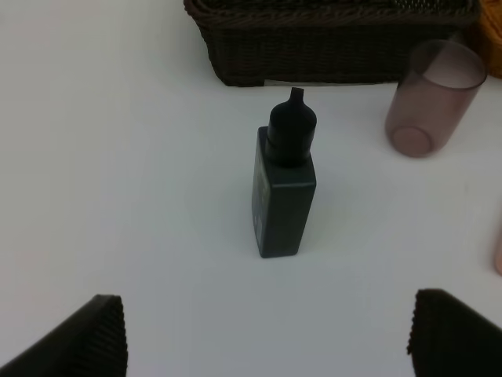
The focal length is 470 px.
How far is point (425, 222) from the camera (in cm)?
44.6
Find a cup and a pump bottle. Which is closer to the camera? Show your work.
Cup: pixel (433, 97), depth ≈ 42.7 cm
Pump bottle: pixel (284, 183), depth ≈ 33.0 cm
Comparison: 33.0 < 42.7
Closer: pump bottle
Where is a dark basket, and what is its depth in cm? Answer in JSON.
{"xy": [329, 35], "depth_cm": 48.1}
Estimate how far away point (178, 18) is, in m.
0.621
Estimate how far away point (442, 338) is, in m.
0.105
